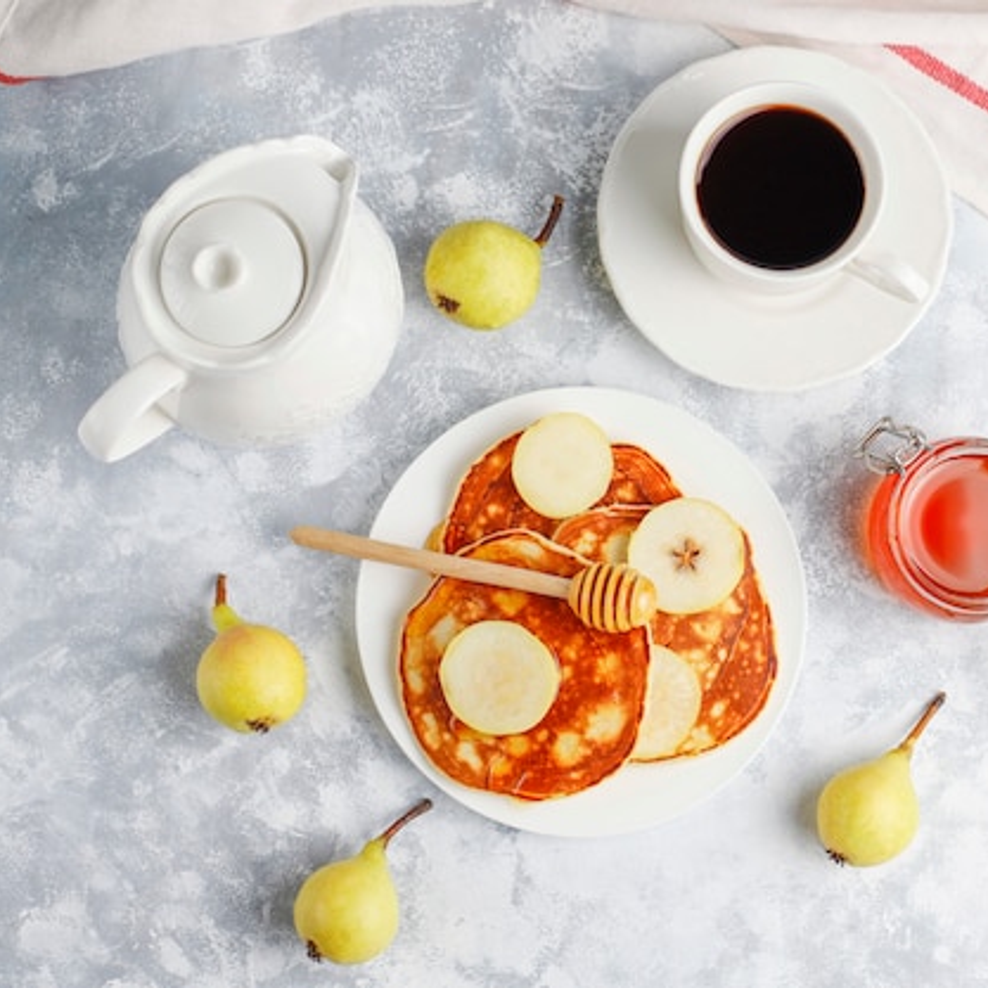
Along the camera's viewing axis, the wooden honey dipper is 1044 mm out.
The pancake @ x=579, y=700 is at a depth of 1065 mm.
Comparing the white teapot with the white round plate @ x=697, y=479, the nearer to the camera is the white teapot.
The depth of the white saucer is 1066 mm.
Measured in 3D, the distance from the white saucer @ x=740, y=318 to the pancake @ x=579, y=700 is 182 mm.
A straight line from the white round plate @ x=697, y=479 to the white teapot @ x=252, y=304 would be 241 mm long.
A straight line from the surface at x=491, y=432 to the wooden honey dipper @ x=584, y=593 would be 93 mm long.
